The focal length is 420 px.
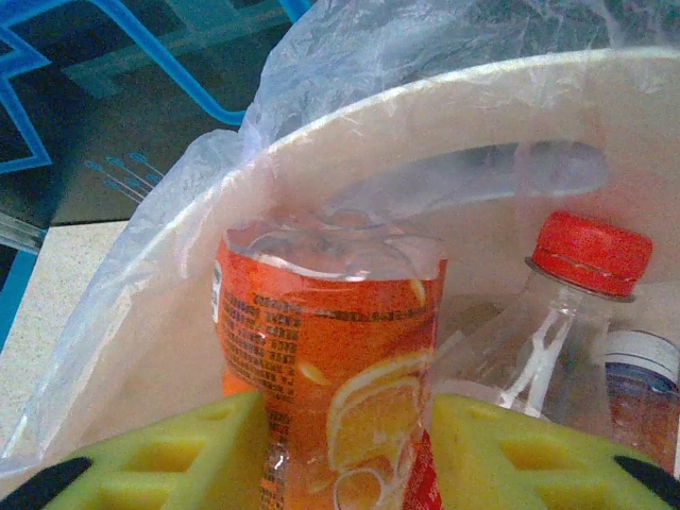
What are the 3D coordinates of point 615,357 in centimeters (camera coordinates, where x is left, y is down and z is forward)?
(-12.6, 4.5, 19.0)

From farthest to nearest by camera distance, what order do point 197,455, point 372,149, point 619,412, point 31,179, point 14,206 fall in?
point 14,206, point 31,179, point 619,412, point 372,149, point 197,455

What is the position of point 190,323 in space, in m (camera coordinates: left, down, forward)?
(0.048, 0.020, 0.131)

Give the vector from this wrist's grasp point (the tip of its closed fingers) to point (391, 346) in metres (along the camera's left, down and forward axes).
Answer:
(-0.010, -0.015, 0.000)

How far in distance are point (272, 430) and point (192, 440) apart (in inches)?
0.88

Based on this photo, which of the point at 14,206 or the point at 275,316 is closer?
the point at 275,316

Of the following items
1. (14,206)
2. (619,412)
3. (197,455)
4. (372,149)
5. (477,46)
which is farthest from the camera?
(14,206)

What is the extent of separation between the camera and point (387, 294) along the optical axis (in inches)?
3.57

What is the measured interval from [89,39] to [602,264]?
0.346m

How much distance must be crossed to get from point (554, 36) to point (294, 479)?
11.2cm

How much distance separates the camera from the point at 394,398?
0.320 feet

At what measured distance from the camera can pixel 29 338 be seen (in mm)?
604

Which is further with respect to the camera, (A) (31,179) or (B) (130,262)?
(A) (31,179)

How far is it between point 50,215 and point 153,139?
36.1cm

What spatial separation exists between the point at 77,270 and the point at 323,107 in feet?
2.104

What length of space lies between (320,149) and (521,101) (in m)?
0.050

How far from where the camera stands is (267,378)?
87 millimetres

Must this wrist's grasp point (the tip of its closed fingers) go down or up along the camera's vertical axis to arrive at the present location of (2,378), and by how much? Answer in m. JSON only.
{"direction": "down", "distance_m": 0.139}

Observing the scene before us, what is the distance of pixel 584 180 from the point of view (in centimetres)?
11.2

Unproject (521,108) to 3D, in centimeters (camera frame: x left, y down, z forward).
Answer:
(-4.2, -3.5, 9.7)

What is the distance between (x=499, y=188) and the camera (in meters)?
0.126

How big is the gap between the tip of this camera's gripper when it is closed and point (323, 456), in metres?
0.013

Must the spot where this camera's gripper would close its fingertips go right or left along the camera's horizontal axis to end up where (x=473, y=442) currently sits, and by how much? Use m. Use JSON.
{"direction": "right", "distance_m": 0.020}

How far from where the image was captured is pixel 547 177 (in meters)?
0.115

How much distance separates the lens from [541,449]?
0.070 meters

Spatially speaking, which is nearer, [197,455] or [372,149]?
[197,455]

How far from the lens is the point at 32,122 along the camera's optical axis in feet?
1.317
